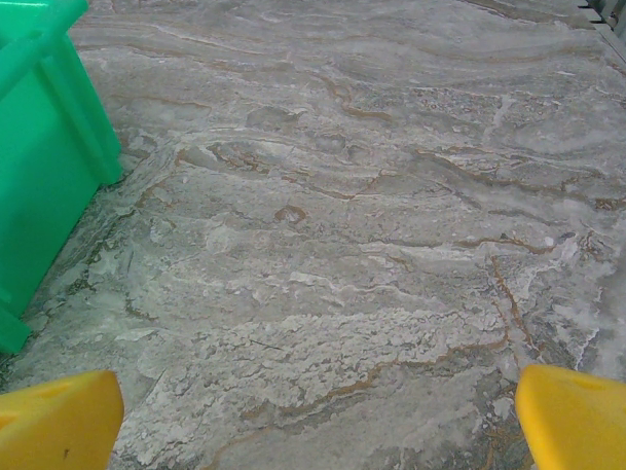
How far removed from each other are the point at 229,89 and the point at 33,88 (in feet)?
0.420

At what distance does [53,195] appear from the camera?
0.564 feet

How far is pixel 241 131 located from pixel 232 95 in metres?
0.037

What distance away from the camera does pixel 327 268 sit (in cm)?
17.9

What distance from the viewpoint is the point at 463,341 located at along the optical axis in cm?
15.8

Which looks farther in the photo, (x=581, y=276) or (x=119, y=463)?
(x=581, y=276)

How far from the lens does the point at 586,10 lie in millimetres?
365

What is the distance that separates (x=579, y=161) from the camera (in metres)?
0.221

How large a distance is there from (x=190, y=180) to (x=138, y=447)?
127mm

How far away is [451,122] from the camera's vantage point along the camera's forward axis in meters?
0.242

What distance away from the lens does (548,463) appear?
0.083m

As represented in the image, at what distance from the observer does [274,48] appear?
292 millimetres

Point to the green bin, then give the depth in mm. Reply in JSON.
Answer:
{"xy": [27, 164], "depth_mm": 154}

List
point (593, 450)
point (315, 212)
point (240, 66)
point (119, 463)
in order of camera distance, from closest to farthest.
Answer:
point (593, 450)
point (119, 463)
point (315, 212)
point (240, 66)

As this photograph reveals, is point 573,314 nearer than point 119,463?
No

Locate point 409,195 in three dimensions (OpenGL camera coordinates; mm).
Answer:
(49, 20, -205)

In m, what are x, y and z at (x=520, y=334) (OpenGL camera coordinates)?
(0.084, -0.040, -0.160)

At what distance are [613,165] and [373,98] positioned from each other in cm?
14.2
